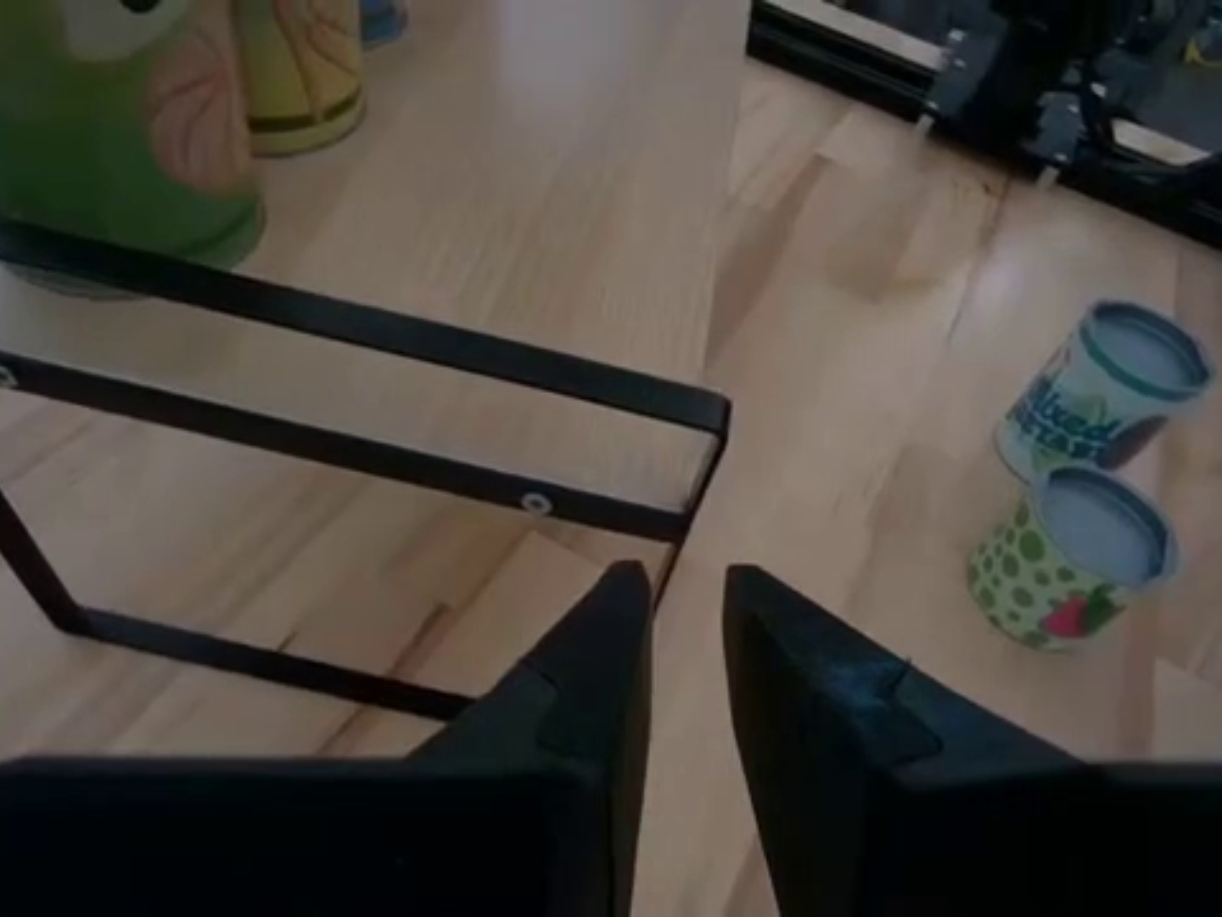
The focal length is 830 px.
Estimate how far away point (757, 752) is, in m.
0.090
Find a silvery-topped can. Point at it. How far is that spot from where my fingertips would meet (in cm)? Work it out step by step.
Where the fingertips would meet: pixel (700, 610), depth ≈ 11.0 cm
Silvery-topped can: pixel (1123, 378), depth ≈ 37.9 cm
Ahead = object depth - fingertip depth = 37.9 - 11.0 = 26.9 cm
Right of the fingertips ≈ 22.2 cm
Down from the fingertips ≈ -6.0 cm
Total distance = sqrt(ahead^2 + right^2 + down^2) = sqrt(26.9^2 + 22.2^2 + (-6.0)^2) = 35.4 cm
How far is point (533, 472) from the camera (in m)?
0.195
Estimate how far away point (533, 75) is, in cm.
31.6
